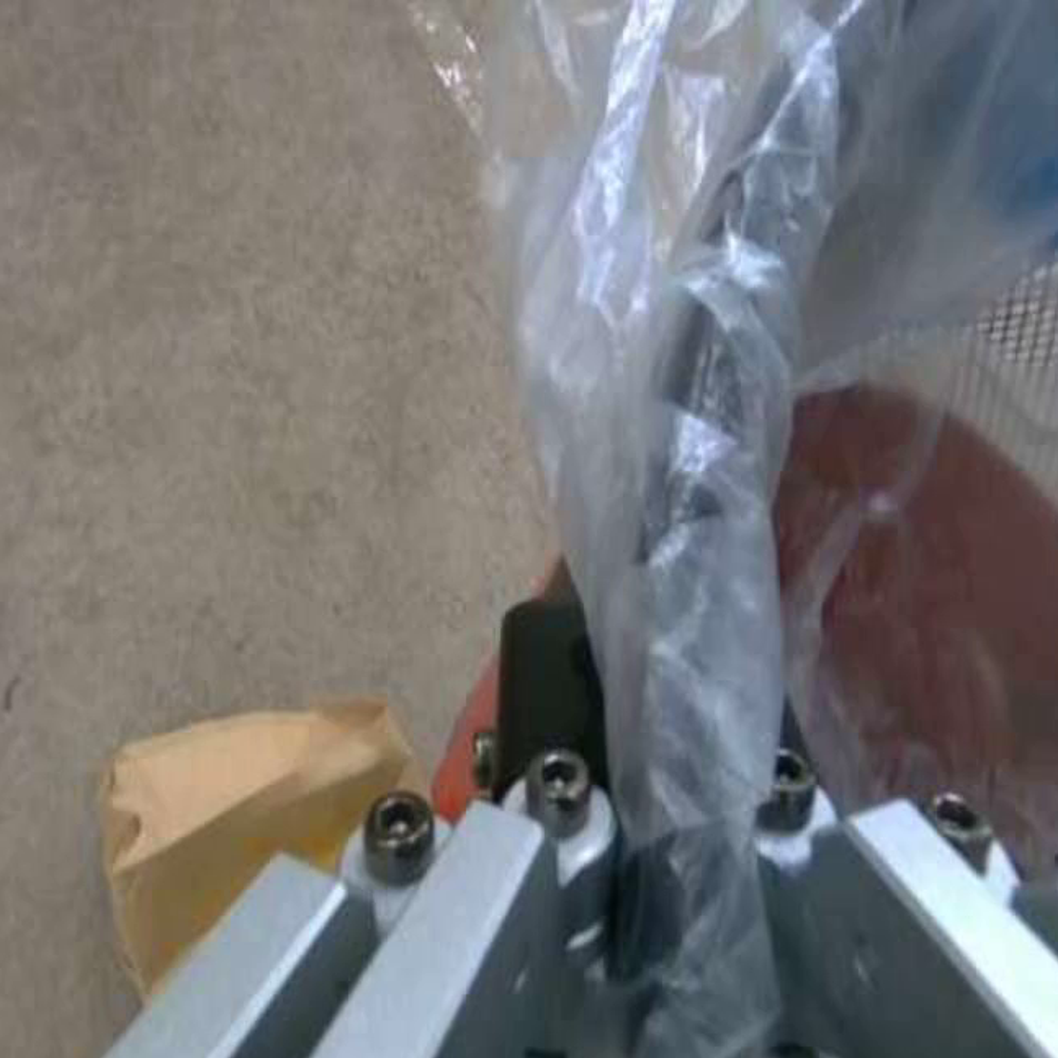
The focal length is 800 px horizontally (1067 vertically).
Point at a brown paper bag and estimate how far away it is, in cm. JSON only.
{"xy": [210, 798], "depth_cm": 36.8}
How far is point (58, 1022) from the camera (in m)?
0.385
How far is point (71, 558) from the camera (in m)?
0.454
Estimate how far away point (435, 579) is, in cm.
52.1
